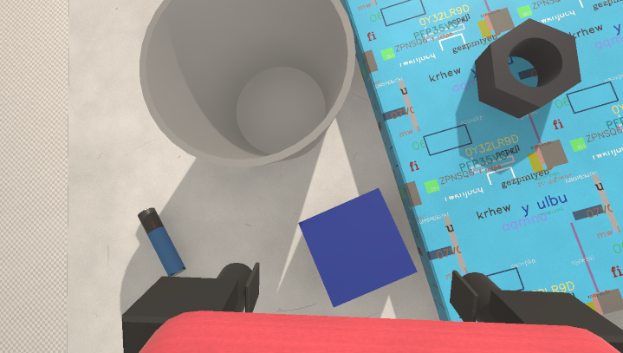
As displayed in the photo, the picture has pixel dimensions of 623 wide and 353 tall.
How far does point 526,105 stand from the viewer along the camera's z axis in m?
0.157

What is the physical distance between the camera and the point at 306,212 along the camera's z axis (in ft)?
0.678

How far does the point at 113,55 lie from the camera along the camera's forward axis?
0.755ft

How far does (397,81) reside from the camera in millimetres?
182

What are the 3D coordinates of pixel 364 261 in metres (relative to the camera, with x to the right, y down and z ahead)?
(0.025, 0.040, 0.159)

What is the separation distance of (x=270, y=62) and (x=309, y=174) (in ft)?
0.244

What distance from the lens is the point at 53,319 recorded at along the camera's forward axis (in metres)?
0.955

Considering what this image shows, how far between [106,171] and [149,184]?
0.032m

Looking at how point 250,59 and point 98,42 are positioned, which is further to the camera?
point 98,42

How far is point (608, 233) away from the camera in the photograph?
0.164 metres

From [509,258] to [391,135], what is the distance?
8.6 cm

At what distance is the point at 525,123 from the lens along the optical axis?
172 mm

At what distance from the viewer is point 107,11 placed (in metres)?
0.234

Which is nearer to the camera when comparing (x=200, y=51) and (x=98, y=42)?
(x=200, y=51)

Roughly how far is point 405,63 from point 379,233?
0.094 m

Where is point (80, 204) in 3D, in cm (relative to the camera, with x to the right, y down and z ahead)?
(-15.3, 1.8, 22.3)
